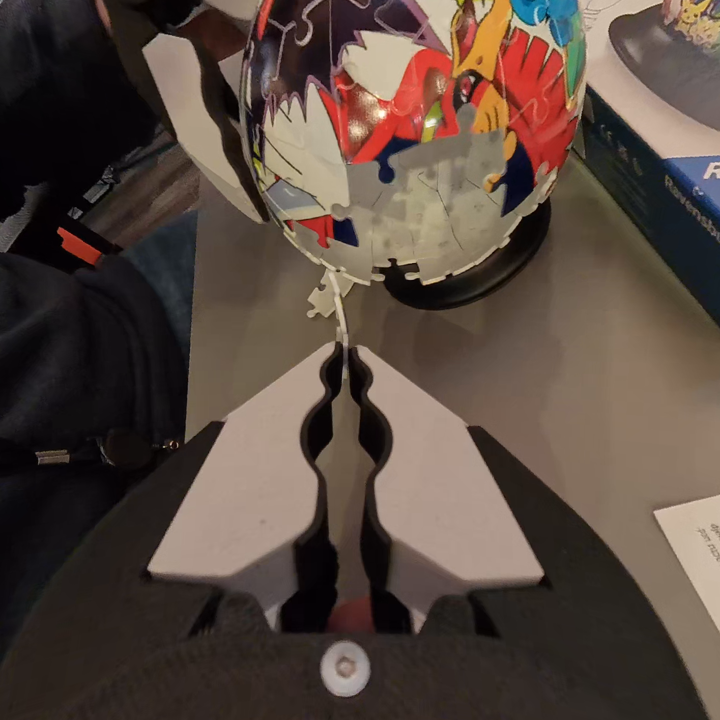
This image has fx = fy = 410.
Camera distance of the point at (693, 311)? In cm, please. Just the number.
15.6
Please tell me the depth of the point at (75, 337) as seen from the camera. In cm, please. Just the number.
27.1
What's the distance from my viewpoint to the point at (325, 24)? In cm, please. Just the number.
11.8
Distance of the point at (533, 108) from the lens? In cm, please. Just the number.
12.6
If I'm looking through this camera, how far away is the point at (447, 234)? In cm, please. Just the number.
14.3
I want to know how far the point at (526, 416) is from the camera. In cm, please. Just the number.
16.9
What's the camera depth reading for the point at (493, 101)? In cm, please. Just the number.
12.0
